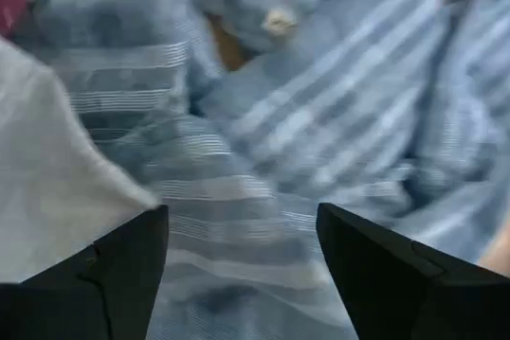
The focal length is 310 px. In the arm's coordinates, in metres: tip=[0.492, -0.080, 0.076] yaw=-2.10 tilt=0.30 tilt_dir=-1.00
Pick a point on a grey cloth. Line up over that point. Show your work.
Grey cloth: pixel (5, 161)
Spot straight below the gripper: (241, 209)
Gap right in the picture ≈ -0.086 m
Gap up in the picture ≈ 0.020 m
Picture right, in the arm's axes = (cos(yaw), sin(yaw)) = (cos(-2.10), sin(-2.10)) = (-0.505, -0.863)
Picture up, in the arm's axes = (-sin(yaw), cos(yaw)) = (0.863, -0.505)
Move = gap right * picture right + gap up * picture up = -0.086 * (-0.505, -0.863) + 0.020 * (0.863, -0.505) = (0.061, 0.064) m
New position = tip + move = (0.492, -0.080) + (0.061, 0.064) = (0.553, -0.016) m
Distance to move = sqrt(0.061^2 + 0.064^2) = 0.088 m
Lined up to begin with (within 0.02 m)? 0.088 >= 0.02, so no
